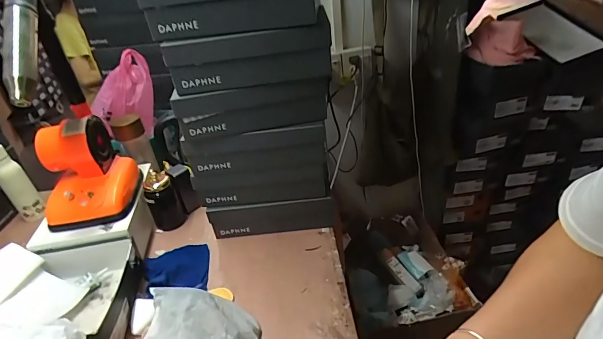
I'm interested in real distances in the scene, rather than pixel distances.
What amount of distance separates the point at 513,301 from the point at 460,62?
94.8 cm

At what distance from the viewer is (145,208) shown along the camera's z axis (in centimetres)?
93.5

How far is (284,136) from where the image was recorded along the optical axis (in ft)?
2.542

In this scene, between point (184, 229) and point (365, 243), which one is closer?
point (184, 229)

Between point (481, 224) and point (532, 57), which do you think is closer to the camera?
point (532, 57)

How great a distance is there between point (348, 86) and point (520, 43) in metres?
0.503

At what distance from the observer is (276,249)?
885 millimetres

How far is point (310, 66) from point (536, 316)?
50.5 centimetres

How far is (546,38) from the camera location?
3.679 feet

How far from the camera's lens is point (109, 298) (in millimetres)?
808

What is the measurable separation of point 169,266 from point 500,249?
129.7 centimetres

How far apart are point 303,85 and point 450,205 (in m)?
0.900

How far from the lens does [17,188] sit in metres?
1.029

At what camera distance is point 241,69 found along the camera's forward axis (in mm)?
700

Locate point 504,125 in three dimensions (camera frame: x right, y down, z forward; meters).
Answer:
(0.625, -0.137, 1.199)

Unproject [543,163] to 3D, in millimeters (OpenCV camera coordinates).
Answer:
(792, -21, 1274)

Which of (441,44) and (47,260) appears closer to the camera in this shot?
(47,260)

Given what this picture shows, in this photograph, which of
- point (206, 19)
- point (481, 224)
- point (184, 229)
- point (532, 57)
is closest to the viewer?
point (206, 19)

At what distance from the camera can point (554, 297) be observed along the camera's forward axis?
1.207 ft

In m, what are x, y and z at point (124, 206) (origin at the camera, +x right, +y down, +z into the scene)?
(-0.401, 0.083, 0.855)

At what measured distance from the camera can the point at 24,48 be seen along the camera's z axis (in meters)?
0.694

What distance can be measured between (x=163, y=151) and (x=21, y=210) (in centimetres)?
41.3

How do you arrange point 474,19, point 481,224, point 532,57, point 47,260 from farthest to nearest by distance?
1. point 481,224
2. point 474,19
3. point 532,57
4. point 47,260
